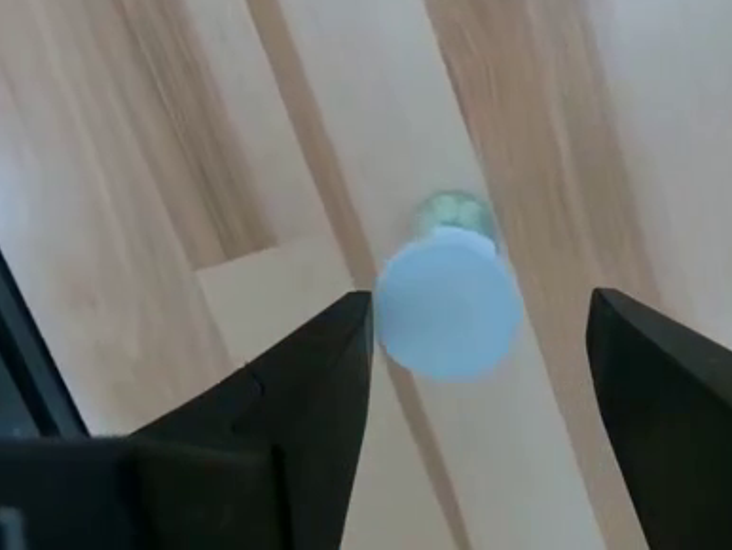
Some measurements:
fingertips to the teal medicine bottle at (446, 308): 0.7 cm
